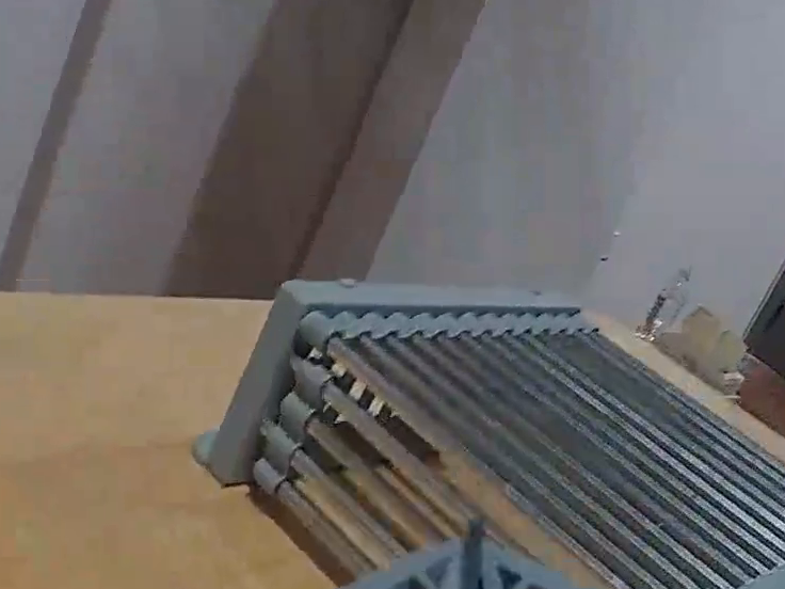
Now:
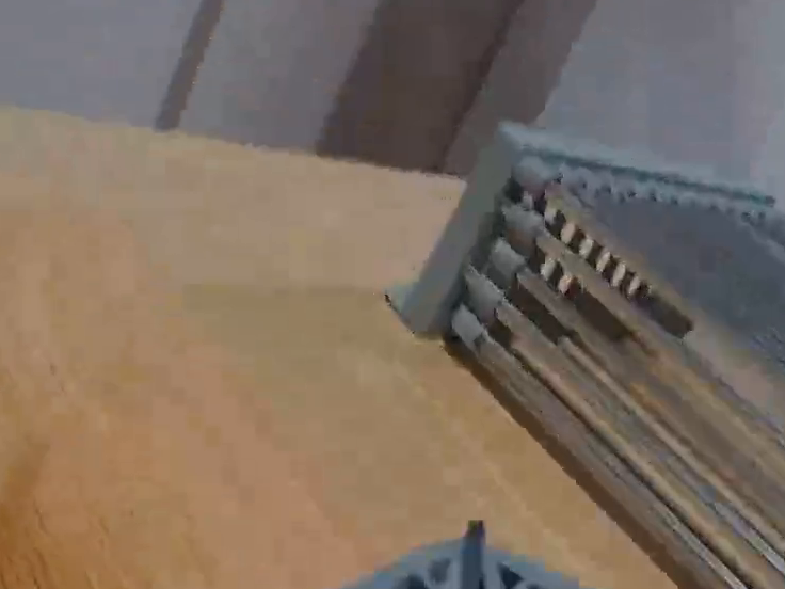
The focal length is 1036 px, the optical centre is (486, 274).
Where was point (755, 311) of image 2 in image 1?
[536, 452]
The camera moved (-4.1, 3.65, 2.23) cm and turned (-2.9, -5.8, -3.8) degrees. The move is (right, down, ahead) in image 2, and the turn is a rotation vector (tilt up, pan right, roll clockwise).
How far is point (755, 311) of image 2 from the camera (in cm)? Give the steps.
In image 1: (536, 452)
Lens distortion: small
Corrected for the turn = (536, 452) rotated by (2.9, 5.8, 3.8) degrees = (631, 406)
Shift in x = 631 - 755 = -124 px
Pixels from centre = 631 - 486 = 145 px
Depth = (focal length * move right - pixels from centre * move ahead) / shift = (1036 * (-4.1) - 145 * 2.23) / (-124) = (-4247.6 - 323.35) / (-124) = -4570.95 / (-124) = 36.9 cm
